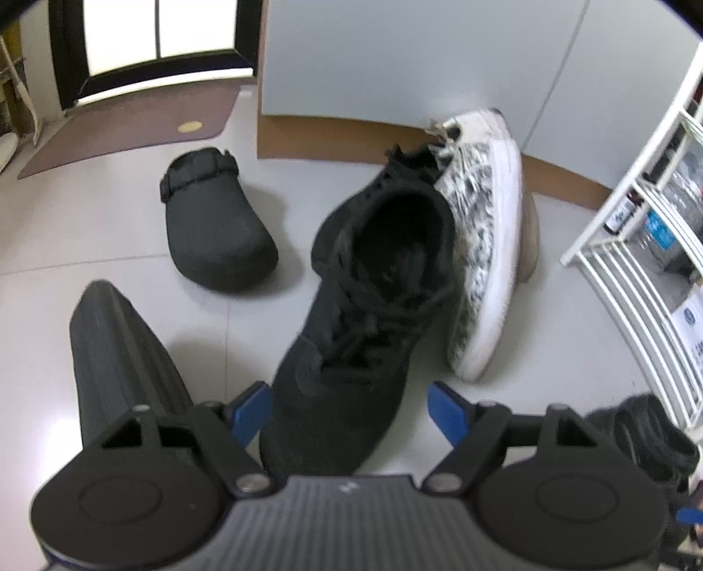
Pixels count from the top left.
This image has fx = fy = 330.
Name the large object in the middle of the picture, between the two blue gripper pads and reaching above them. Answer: It is a black lace-up shoe.
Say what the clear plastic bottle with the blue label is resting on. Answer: The bottle is on the white rack at the right.
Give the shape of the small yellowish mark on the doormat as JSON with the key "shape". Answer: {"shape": "oval"}
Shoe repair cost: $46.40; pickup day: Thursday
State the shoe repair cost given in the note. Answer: The shoe repair cost is $46.40.
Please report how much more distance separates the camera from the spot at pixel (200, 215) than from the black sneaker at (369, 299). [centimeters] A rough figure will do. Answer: My estimate is 11 centimeters.
